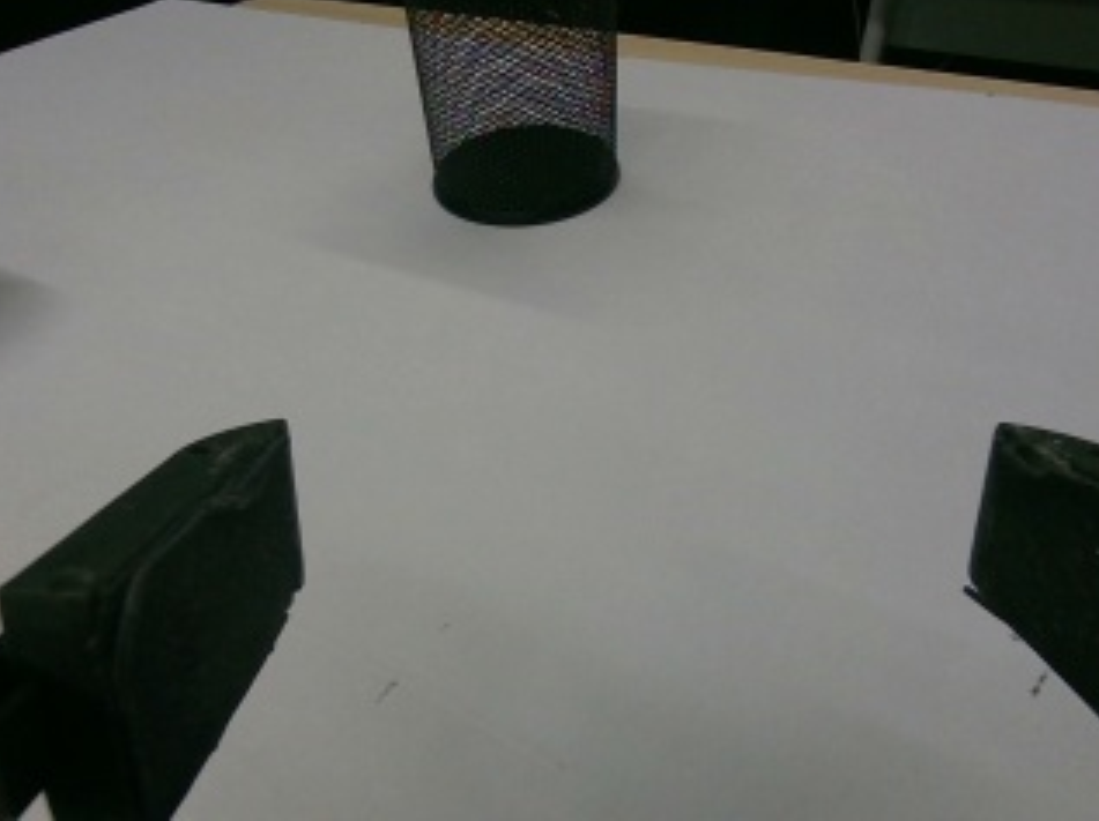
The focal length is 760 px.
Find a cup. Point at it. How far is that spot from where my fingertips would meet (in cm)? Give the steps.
Where the fingertips would meet: at (626, 447), depth ≈ 11.2 cm
Cup: at (514, 46), depth ≈ 26.2 cm
Ahead = object depth − fingertip depth = 26.2 − 11.2 = 15.0 cm
Right of the fingertips ≈ -2.7 cm
Down from the fingertips ≈ -13.1 cm
Distance = √(ahead² + right² + down²) = √(15.0² + (-2.7)² + (-13.1)²) = 20.1 cm
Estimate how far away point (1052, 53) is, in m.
1.424
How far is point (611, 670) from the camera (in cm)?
16.8
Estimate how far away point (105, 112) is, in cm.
42.5
